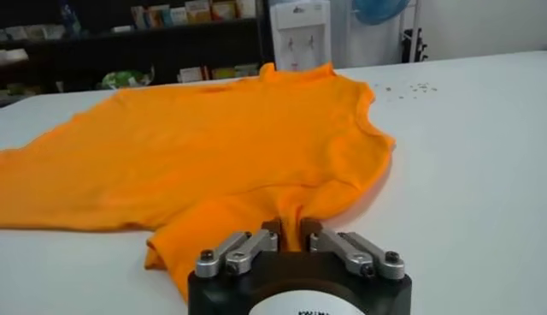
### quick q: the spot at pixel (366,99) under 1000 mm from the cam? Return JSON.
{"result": true}

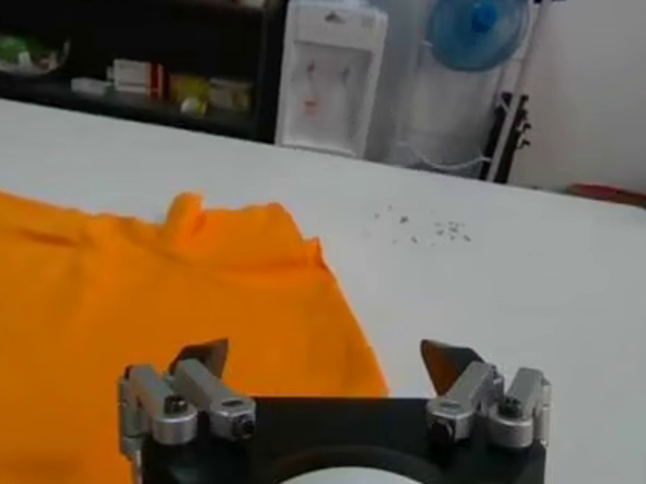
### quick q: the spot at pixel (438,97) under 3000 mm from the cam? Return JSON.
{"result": true}

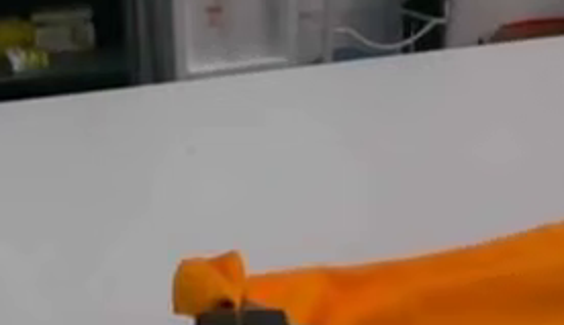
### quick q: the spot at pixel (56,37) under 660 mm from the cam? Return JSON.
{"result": false}

